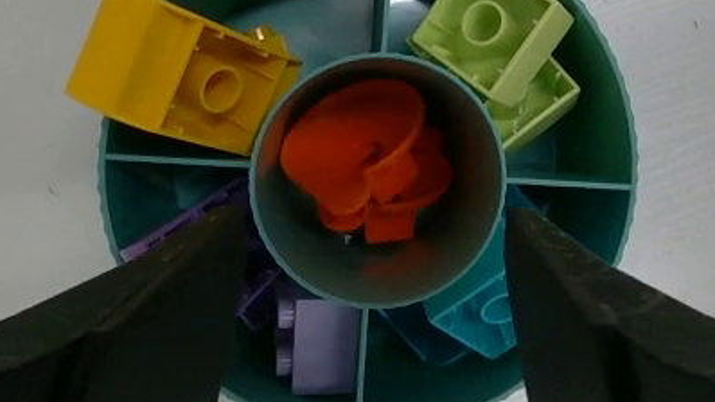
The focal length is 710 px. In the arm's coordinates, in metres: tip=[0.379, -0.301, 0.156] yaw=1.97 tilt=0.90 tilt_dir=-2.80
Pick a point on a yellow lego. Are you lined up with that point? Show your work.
Yellow lego: pixel (162, 69)
Spot straight below the gripper: (361, 203)
Gap right in the image ≈ -0.050 m
Gap up in the image ≈ 0.036 m
Image right, in the arm's axes = (cos(yaw), sin(yaw)) = (cos(1.97), sin(1.97)) = (-0.389, 0.921)
Image up, in the arm's axes = (-sin(yaw), cos(yaw)) = (-0.921, -0.389)
Move = gap right · image right + gap up · image up = -0.050 · (-0.389, 0.921) + 0.036 · (-0.921, -0.389) = (-0.014, -0.060) m
Target = tip + move = (0.379, -0.301) + (-0.014, -0.060) = (0.365, -0.361) m
Length of the move = √((-0.014)² + (-0.060)²) = 0.062 m
Lined up (within 0.02 m)? 0.062 ≥ 0.02, so no
